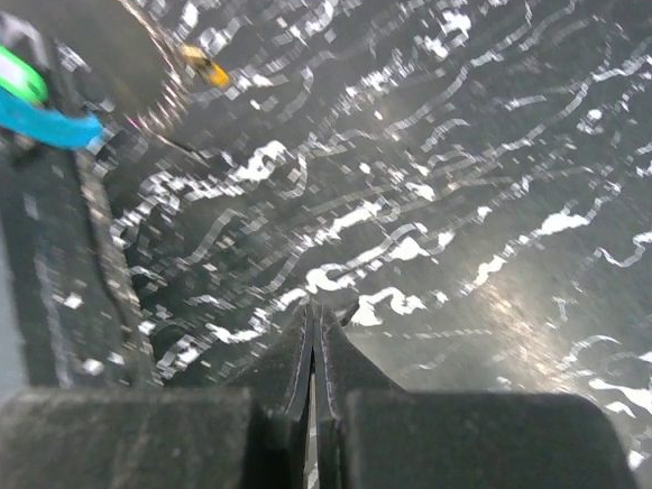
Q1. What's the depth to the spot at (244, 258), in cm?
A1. 39.6 cm

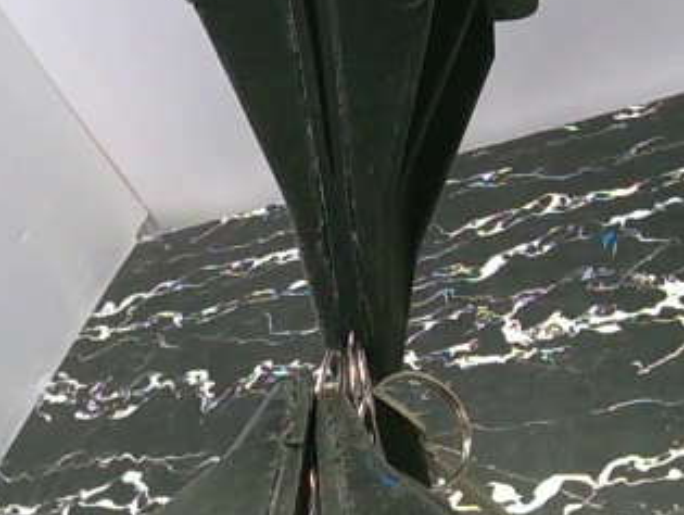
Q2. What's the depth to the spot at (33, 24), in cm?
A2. 90.0 cm

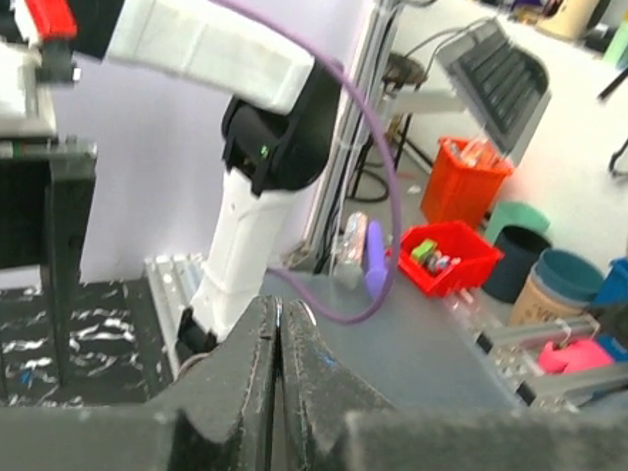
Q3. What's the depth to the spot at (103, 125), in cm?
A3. 73.8 cm

